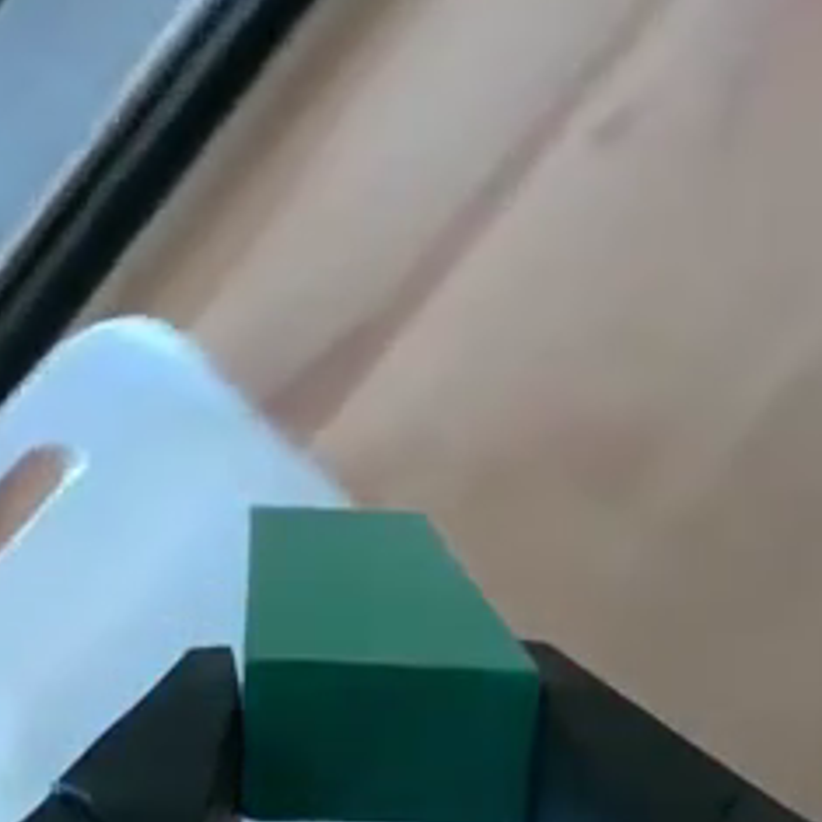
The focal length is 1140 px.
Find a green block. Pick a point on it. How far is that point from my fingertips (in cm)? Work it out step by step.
Where the fingertips would meet: at (370, 708), depth ≈ 11.0 cm
Green block: at (386, 662), depth ≈ 9.3 cm
Ahead = object depth − fingertip depth = 9.3 − 11.0 = -1.7 cm
Right of the fingertips ≈ 0.0 cm
Down from the fingertips ≈ -0.7 cm
Distance = √(ahead² + right² + down²) = √((-1.7)² + 0.0² + (-0.7)²) = 1.8 cm
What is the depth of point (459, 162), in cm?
31.0
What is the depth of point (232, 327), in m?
0.330
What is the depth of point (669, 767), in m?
0.080
